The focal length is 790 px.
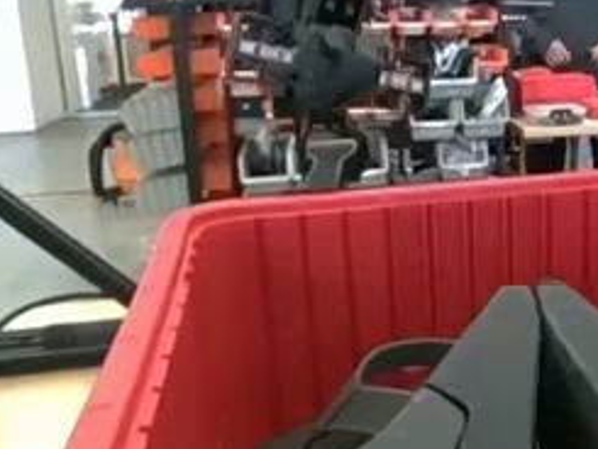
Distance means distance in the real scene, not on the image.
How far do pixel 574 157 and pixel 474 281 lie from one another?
7.081 feet

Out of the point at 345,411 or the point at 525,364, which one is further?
the point at 345,411

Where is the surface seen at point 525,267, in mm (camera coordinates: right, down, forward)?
(178, 34, 599)

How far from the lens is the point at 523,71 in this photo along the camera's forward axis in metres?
2.467

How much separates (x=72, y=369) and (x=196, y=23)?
1930 mm

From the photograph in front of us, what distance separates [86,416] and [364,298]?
31.9 cm

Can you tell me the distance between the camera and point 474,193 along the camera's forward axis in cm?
58.6

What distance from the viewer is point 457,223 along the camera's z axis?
591mm

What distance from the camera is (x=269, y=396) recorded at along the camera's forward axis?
2.042 ft

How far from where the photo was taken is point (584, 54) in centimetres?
250.0

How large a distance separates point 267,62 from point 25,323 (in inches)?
16.52

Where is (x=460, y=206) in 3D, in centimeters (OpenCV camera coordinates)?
(12.3, -1.4, 58.8)

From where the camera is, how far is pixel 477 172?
2.324 m

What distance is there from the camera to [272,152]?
2476 millimetres

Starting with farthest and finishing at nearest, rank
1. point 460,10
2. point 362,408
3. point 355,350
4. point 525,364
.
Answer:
point 460,10
point 355,350
point 362,408
point 525,364

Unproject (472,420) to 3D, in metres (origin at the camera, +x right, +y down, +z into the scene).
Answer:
(0.015, 0.017, 0.066)

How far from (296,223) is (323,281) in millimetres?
49

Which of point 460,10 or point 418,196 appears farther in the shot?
point 460,10

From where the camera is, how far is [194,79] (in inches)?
103.35

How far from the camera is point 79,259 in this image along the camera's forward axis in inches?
31.48

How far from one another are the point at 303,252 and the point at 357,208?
5.1 cm

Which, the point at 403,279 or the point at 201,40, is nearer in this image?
the point at 403,279

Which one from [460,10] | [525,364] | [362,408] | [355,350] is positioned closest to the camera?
[525,364]
